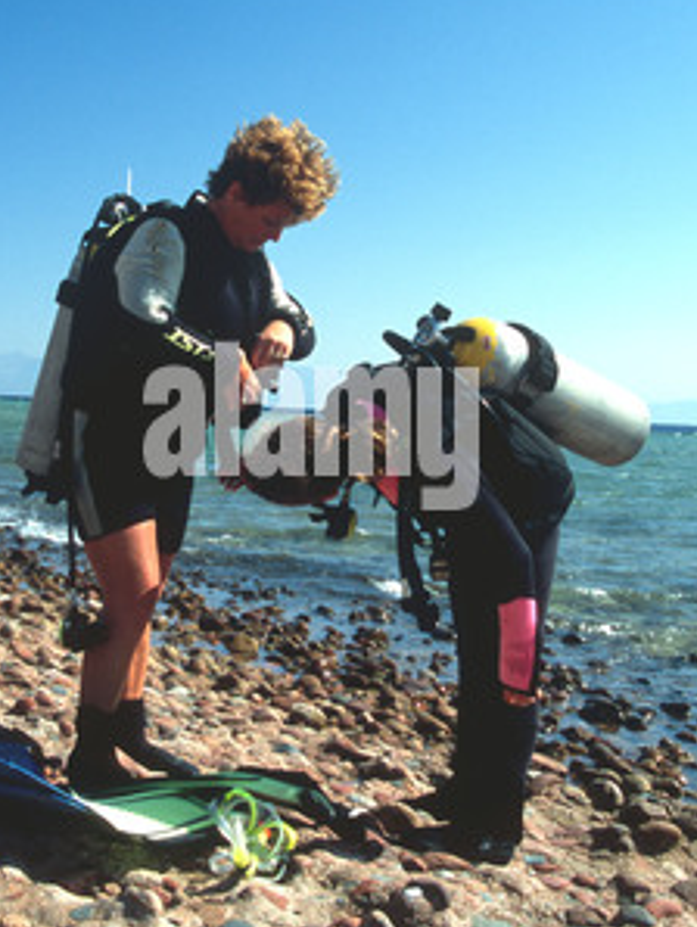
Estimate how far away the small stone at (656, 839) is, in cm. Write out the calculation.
Opposite edges: (632, 837), (681, 837)
True size: about 26.2 cm
Size in pixels = 681 - 632 = 49 px
Focal length: about 890 px
Depth = focal length * true size / size in pixels = 890 * 26.2 / 49 = 475.9 cm
